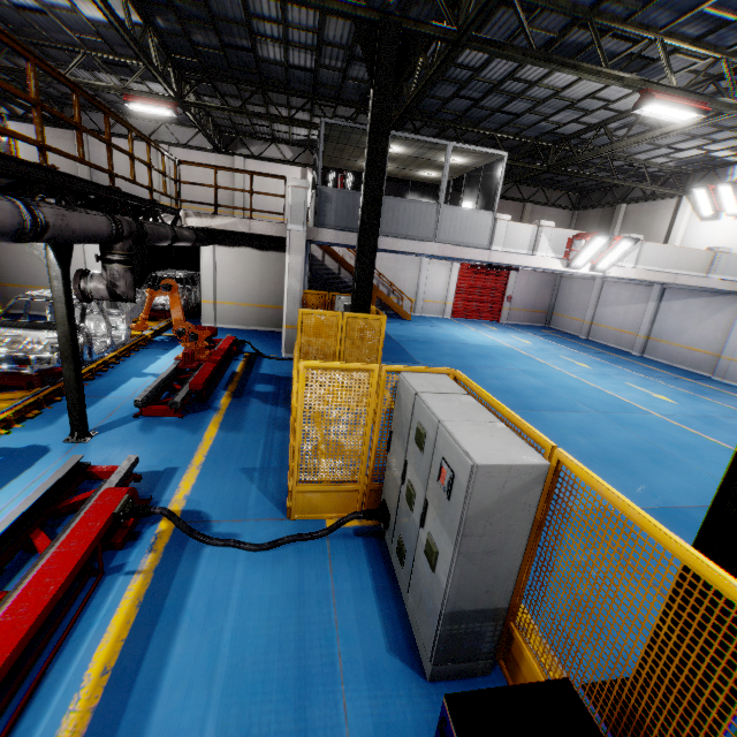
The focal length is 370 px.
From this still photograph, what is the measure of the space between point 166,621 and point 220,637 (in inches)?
22.2

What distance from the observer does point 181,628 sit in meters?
3.46

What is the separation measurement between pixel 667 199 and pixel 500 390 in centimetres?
1654

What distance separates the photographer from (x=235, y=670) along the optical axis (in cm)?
317

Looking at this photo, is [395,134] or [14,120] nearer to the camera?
[395,134]

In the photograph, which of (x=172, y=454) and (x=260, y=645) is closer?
(x=260, y=645)

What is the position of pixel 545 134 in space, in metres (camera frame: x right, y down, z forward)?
(7.30, -9.68, 15.23)

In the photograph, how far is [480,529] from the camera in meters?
2.81

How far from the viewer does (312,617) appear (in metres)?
3.70

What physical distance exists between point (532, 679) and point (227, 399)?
7441 millimetres

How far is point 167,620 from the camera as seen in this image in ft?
11.5

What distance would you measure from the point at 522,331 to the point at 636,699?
22.8m

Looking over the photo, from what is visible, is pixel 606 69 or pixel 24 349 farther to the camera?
pixel 606 69

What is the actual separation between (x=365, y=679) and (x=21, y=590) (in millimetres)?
3125

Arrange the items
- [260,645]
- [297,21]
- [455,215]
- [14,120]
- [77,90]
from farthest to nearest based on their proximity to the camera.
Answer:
[14,120] > [455,215] > [297,21] > [77,90] > [260,645]

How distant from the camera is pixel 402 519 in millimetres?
4102

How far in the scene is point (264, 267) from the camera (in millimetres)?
15039

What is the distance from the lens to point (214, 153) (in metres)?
20.5

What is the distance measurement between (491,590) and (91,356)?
9455mm

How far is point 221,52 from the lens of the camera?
1165 centimetres

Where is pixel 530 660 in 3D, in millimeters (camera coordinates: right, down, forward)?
(1328, 2397, 3025)

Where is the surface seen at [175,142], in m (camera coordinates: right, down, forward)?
(-10.46, -12.27, 19.98)

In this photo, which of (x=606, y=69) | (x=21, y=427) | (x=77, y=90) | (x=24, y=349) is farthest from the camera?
(x=606, y=69)
